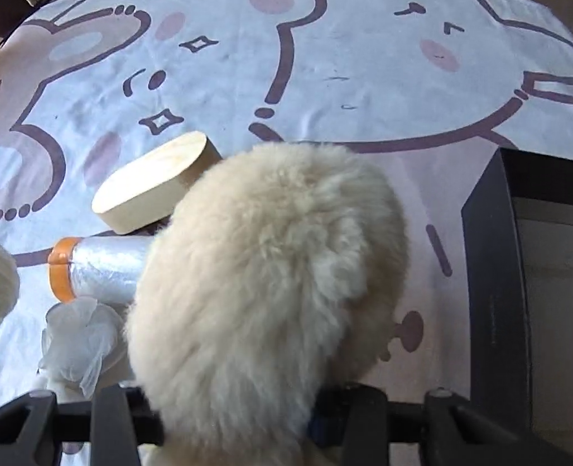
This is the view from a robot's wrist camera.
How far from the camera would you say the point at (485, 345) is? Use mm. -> It's about 200 millimeters away.
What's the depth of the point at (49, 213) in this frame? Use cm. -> The depth is 27.9 centimeters.
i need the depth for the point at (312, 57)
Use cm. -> Roughly 33.3 centimeters from the viewpoint.
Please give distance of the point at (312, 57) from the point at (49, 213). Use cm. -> About 24.7 centimeters.
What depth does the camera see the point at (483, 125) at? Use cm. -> 29.4 centimeters or so.
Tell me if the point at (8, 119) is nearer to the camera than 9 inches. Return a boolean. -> False
